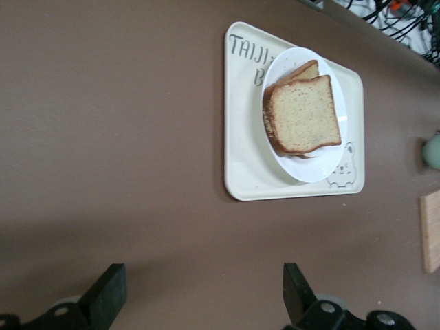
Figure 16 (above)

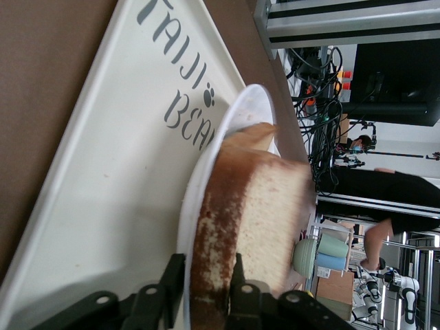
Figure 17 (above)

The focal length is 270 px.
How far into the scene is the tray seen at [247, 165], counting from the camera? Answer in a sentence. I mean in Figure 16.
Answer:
From where the picture was taken, the tray seen at [247, 165] is about 40.5 centimeters away.
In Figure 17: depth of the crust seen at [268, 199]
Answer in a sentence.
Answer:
The camera is separated from the crust seen at [268, 199] by 17.3 centimeters.
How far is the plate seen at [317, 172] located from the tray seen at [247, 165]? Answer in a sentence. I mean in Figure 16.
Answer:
Going straight from the plate seen at [317, 172] to the tray seen at [247, 165] covers 15.9 centimeters.
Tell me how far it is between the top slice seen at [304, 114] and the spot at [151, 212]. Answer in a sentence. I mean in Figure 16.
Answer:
The Euclidean distance from the top slice seen at [304, 114] to the spot at [151, 212] measures 25.7 centimeters.
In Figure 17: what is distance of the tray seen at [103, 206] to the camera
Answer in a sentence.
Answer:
From where the picture was taken, the tray seen at [103, 206] is about 13.7 centimeters away.
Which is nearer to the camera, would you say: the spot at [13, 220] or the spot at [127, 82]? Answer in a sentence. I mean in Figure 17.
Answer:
Between the spot at [13, 220] and the spot at [127, 82], the one more in the foreground is the spot at [13, 220].
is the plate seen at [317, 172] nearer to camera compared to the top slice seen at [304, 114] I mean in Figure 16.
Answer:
Nope.
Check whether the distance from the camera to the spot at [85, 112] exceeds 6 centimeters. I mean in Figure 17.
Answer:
Yep.
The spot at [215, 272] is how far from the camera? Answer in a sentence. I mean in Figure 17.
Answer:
The z-distance from the camera to the spot at [215, 272] is 11.9 centimeters.
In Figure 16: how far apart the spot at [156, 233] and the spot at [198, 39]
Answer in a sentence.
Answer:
The estimated distance from the spot at [198, 39] to the spot at [156, 233] is 26.2 centimeters.
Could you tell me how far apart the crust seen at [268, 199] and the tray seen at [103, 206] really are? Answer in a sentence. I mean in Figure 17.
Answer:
The real-world distance between the crust seen at [268, 199] and the tray seen at [103, 206] is approximately 9.8 centimeters.
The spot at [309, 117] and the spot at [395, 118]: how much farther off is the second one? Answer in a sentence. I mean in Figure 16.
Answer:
Compared with the spot at [309, 117], the spot at [395, 118] is farther from the lens by 32.3 centimeters.
